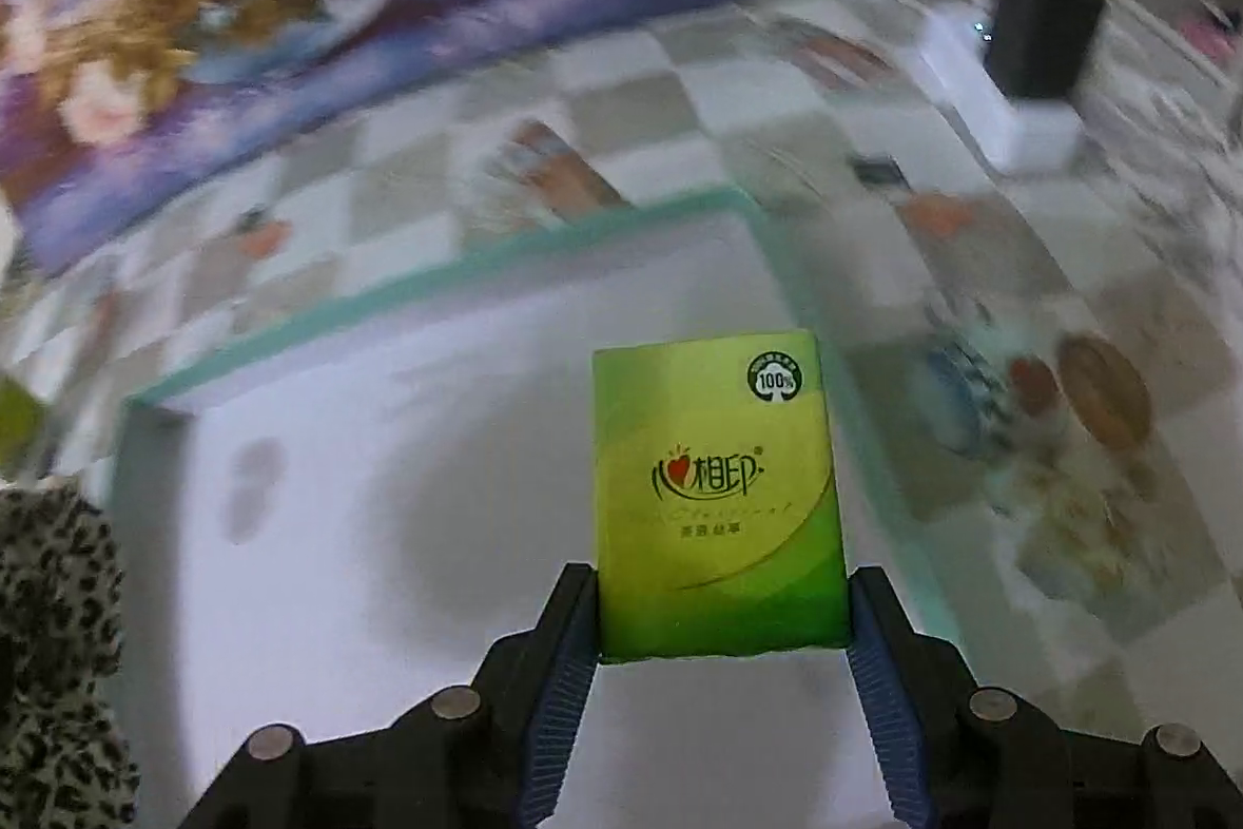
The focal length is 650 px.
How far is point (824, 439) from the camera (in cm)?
11.9
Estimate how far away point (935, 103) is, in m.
0.30
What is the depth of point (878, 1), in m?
0.35
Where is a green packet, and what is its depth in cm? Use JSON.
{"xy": [713, 448], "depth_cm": 11.6}
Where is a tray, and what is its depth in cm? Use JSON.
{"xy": [362, 492], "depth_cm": 20.5}
